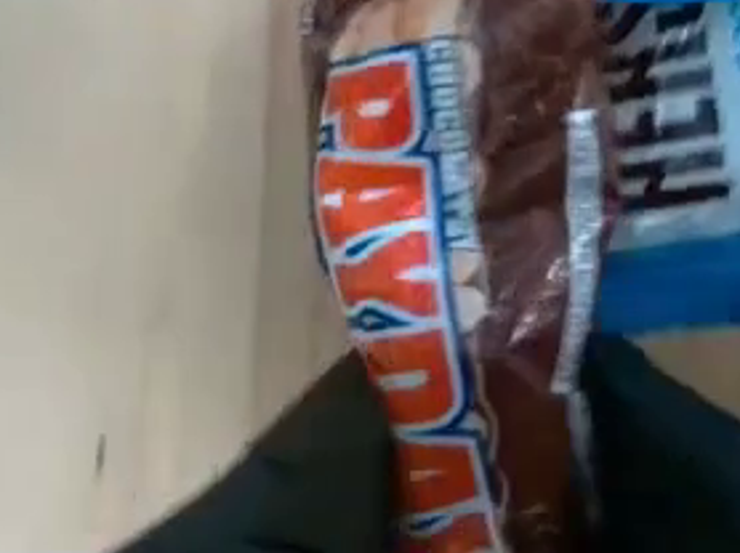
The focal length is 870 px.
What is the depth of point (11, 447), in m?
0.136
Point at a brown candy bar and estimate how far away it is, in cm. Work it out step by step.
Pixel: (464, 192)
Edges: (329, 265), (600, 250)
Size in the image = √((600 - 329)² + (265 - 250)²) = 271 px
Actual size ≈ 2.4 cm
Distance = focal length · actual size / size in the image = 870 · 2.4 / 271 = 7.7 cm
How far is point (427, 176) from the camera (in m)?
0.076
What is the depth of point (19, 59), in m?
0.134
